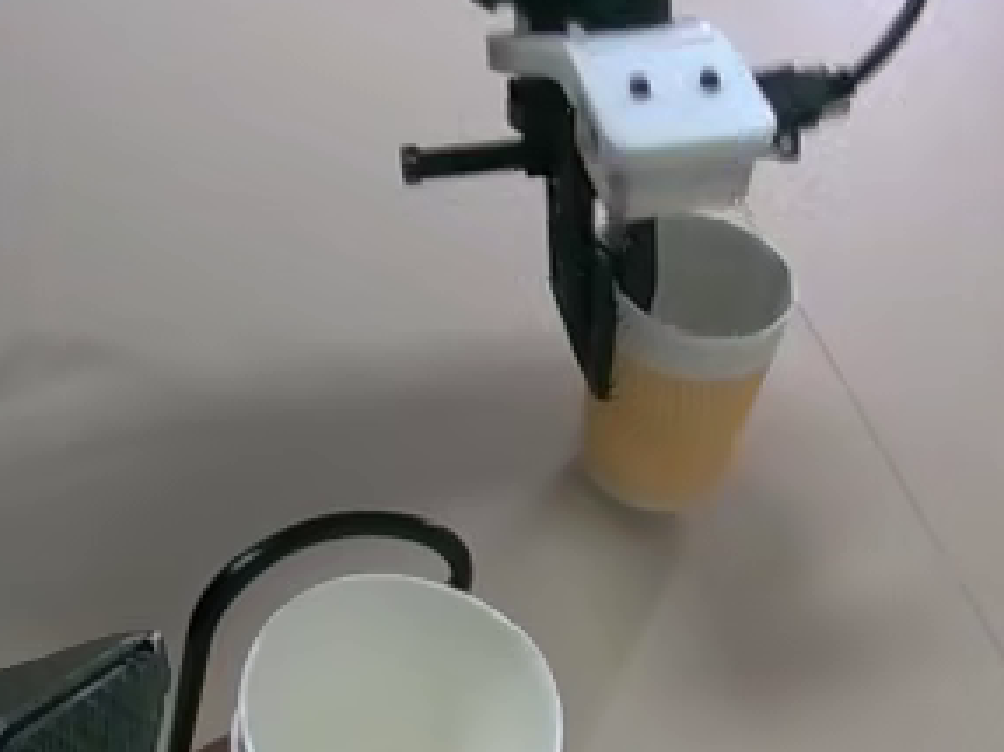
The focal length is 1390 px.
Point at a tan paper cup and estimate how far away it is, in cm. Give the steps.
Position in the image: (687, 372)
Opposite edges: (625, 500), (739, 229)
Size in the image = sqrt((739 - 625)^2 + (500 - 229)^2) = 294 px
Actual size ≈ 10.3 cm
Distance from the camera = focal length * actual size / size in the image = 1390 * 10.3 / 294 = 48.7 cm
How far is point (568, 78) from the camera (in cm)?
37.3
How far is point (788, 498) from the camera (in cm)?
53.9
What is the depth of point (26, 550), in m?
0.43
